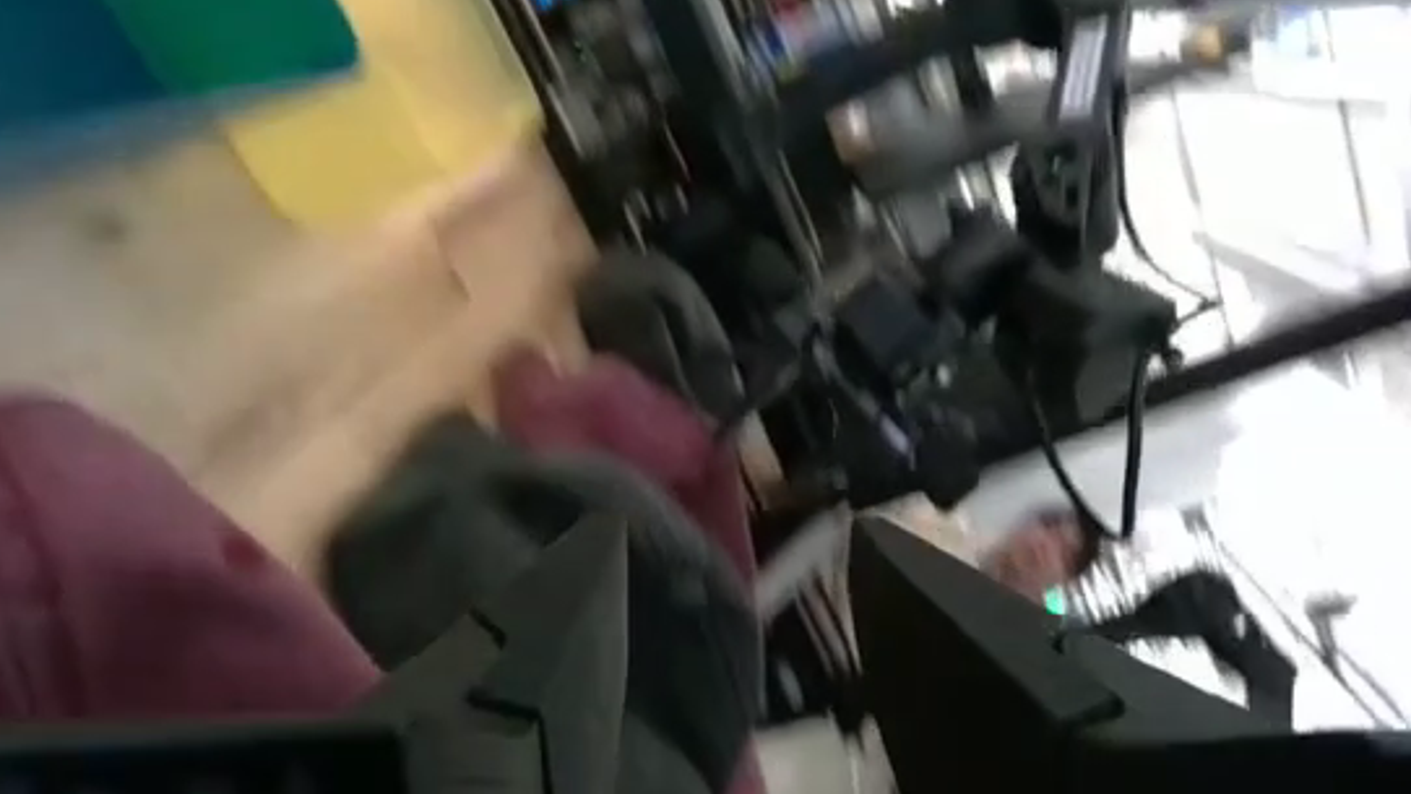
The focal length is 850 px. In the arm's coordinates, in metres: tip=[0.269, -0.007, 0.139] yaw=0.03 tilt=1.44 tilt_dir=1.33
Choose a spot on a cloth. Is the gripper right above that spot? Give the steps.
Cloth: at (55, 594)
Spot straight below the gripper: (63, 771)
Offset right in the picture: about -0.030 m
Offset up in the picture: about 0.007 m
Picture right, in the arm's axes = (cos(yaw), sin(yaw)) = (cos(0.03), sin(0.03)) = (1.000, 0.030)
Picture up, in the arm's axes = (-sin(yaw), cos(yaw)) = (-0.030, 1.000)
Move = offset right * picture right + offset up * picture up = -0.030 * (1.000, 0.030) + 0.007 * (-0.030, 1.000) = (-0.030, 0.006) m
New position = tip + move = (0.269, -0.007) + (-0.030, 0.006) = (0.239, -0.001) m
Distance to move = sqrt((-0.030)^2 + 0.006^2) = 0.031 m
Lined up (within 0.02 m)? 0.031 >= 0.02, so no
